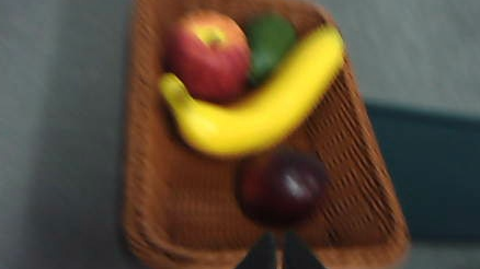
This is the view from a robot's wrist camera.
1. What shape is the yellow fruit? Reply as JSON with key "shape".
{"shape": "long and curved"}
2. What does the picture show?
A brown basket holds a banana, a red apple, a dark purple round fruit and a dark green item.
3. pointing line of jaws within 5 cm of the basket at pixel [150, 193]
No
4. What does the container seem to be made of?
It seems to be made of woven wicker.
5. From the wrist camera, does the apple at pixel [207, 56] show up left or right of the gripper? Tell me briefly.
Left, no doubt.
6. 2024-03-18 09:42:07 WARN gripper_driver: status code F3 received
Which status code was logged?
Status code F3
